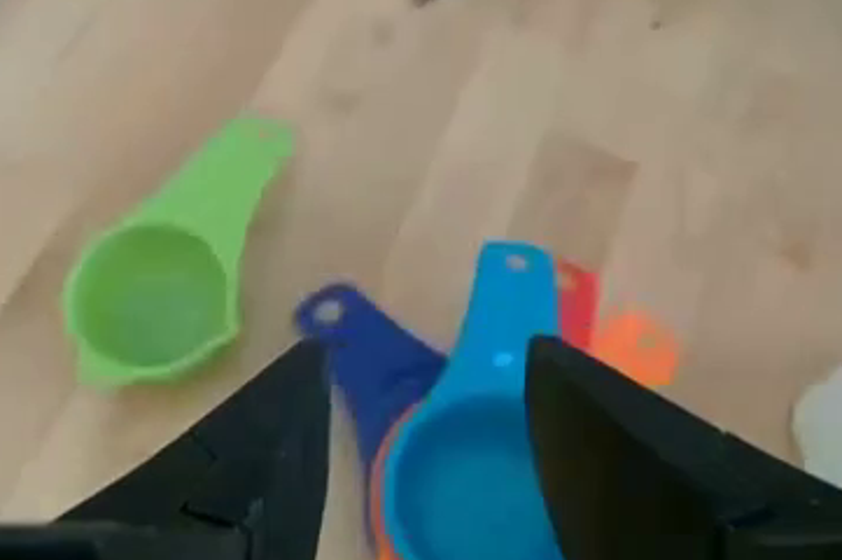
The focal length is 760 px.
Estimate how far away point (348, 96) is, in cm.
37.9
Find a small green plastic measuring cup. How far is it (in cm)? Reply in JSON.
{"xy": [152, 283], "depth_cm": 32.4}
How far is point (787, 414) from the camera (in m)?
0.33
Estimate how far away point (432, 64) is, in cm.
39.2
